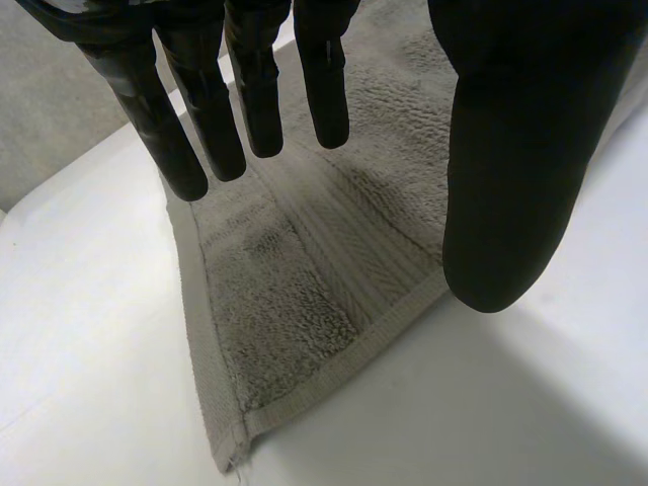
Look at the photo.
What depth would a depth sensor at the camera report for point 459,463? Roughly 10.5 centimeters.
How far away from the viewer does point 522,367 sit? Approximately 11.4 centimeters.
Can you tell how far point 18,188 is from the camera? Point 18,188 sits about 62.1 centimeters away.
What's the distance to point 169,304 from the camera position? About 21.7 centimeters.
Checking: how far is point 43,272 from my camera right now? Maybe 33.9 centimeters.
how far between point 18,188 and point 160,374 They're about 61.6 centimeters apart.
